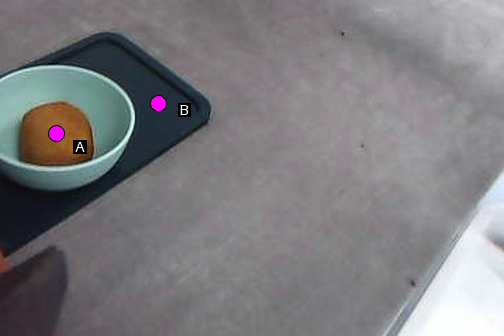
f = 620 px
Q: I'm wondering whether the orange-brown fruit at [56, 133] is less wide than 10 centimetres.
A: Yes
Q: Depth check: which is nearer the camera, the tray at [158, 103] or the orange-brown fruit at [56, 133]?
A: orange-brown fruit
